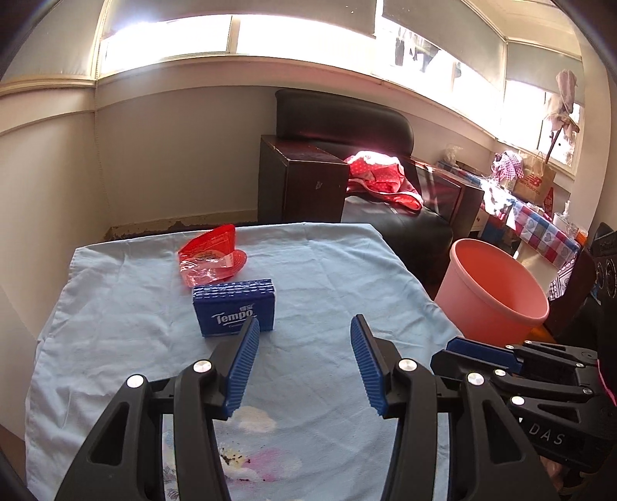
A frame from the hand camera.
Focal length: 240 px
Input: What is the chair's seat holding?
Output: A bunched-up red and white cloth is lying on the seat of the dark chair.
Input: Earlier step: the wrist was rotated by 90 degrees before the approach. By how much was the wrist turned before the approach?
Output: 90 degrees
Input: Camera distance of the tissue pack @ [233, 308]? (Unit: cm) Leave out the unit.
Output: 19.6
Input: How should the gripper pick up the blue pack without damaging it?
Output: Close the jaws gently on its opposite sides and stop as soon as it is held, since squeezing hard could crush it.
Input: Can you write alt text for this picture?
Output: Black gripper jaws with blue pads reach over a pale blue cloth holding a blue Tempo pack and a red plastic wrapper, with a dark armchair and a pink bucket behind.
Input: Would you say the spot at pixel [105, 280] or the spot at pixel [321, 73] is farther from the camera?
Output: spot at pixel [321, 73]
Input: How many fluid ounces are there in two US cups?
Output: Two US cups hold 16 US fluid ounces.
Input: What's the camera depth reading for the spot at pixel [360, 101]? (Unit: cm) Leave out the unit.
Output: 106.2
